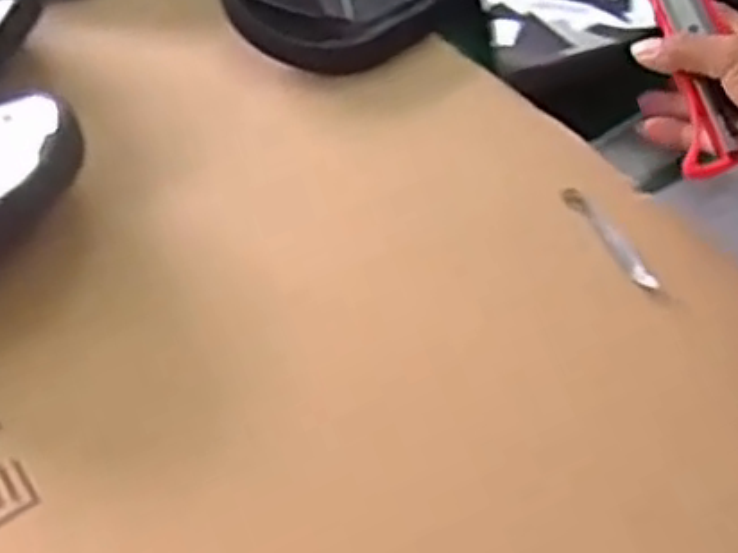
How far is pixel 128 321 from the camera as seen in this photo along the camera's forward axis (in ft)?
1.69

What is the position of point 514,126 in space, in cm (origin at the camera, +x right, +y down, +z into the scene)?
(8.2, -8.5, 57.2)

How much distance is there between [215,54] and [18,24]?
10.9 centimetres

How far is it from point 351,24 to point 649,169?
0.20 metres

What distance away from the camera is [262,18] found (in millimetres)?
617

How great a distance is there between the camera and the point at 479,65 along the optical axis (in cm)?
61.5

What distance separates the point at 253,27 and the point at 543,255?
0.24 metres

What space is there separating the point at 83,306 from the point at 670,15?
12.91 inches

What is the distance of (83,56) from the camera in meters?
0.64

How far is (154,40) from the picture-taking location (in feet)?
2.11

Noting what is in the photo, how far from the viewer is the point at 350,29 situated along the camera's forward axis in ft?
2.01

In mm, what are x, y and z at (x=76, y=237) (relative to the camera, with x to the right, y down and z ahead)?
(-146, -22, 553)

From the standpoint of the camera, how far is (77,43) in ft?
2.12

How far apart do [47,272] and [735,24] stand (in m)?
0.37

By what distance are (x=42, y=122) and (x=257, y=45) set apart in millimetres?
146

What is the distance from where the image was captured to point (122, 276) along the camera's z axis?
0.53 m

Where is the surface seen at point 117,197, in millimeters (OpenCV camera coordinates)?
(-130, -43, 565)

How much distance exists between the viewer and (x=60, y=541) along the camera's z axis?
0.45m
